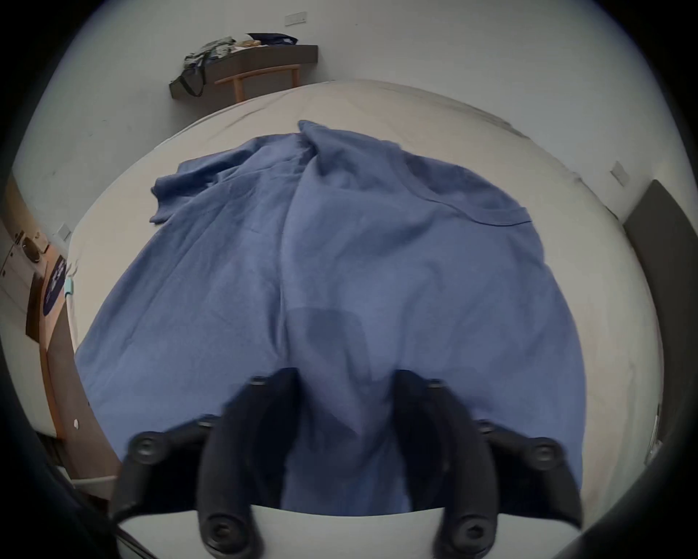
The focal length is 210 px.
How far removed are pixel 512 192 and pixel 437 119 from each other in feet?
1.075

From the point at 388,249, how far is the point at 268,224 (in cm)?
11.2

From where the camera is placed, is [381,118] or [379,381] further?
[381,118]

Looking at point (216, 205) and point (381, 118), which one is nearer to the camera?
point (216, 205)

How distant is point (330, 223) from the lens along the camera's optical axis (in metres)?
0.174

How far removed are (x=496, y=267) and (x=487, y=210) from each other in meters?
0.077

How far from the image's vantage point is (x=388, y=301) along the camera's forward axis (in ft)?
0.497

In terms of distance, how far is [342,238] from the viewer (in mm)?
171

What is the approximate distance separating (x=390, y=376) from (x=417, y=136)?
357 mm

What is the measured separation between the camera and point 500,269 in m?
0.168

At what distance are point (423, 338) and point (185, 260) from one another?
0.733 ft

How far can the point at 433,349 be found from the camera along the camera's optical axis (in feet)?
0.453

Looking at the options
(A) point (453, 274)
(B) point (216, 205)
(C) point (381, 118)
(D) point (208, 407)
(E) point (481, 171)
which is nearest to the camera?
(D) point (208, 407)

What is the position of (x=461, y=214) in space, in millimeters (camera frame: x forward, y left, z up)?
(196, -121, 72)

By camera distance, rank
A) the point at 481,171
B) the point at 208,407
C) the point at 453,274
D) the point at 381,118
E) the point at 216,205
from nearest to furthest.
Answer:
the point at 208,407, the point at 453,274, the point at 216,205, the point at 481,171, the point at 381,118

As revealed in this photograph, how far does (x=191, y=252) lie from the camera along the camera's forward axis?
164mm

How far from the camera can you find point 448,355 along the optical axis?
0.136 meters

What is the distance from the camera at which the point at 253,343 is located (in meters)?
0.136

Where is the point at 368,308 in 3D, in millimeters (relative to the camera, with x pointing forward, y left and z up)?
(150, -14, -20)

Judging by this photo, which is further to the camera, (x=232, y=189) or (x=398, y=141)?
(x=398, y=141)

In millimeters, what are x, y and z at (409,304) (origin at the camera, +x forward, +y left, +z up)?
(152, -46, -18)

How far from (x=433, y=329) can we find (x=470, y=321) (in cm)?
3.5

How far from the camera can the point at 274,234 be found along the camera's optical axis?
17.6cm
